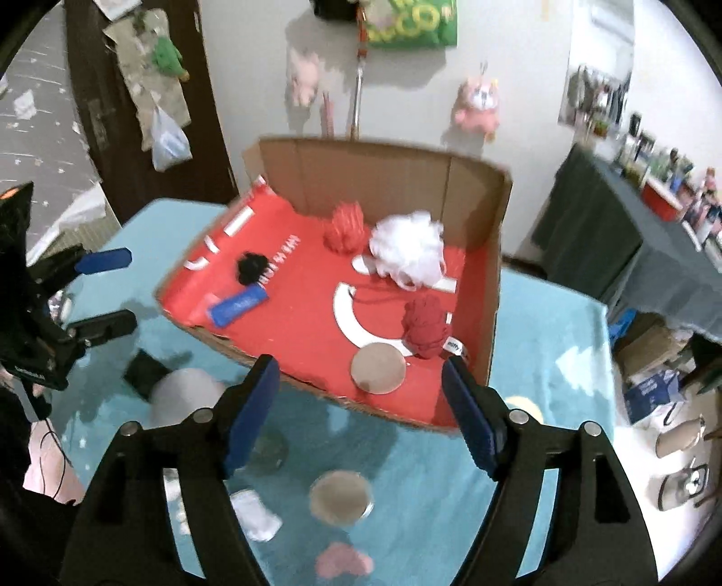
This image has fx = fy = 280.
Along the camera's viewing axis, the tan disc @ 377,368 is 264 mm out.
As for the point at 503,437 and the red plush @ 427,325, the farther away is the red plush @ 427,325.
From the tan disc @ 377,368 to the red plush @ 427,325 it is 64 mm.
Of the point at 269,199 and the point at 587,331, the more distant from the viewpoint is the point at 269,199.
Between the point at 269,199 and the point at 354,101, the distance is 914 mm.
